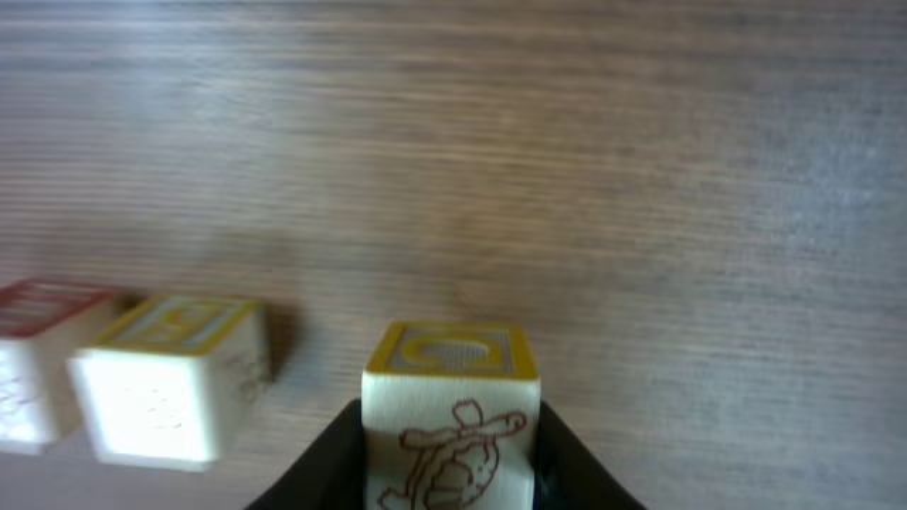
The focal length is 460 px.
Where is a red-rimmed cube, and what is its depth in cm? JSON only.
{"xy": [54, 310], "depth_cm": 11.5}
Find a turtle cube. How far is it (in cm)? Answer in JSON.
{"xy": [451, 398], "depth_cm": 7.7}
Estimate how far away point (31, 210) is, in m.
0.124
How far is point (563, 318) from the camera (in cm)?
12.2
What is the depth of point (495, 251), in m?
0.117
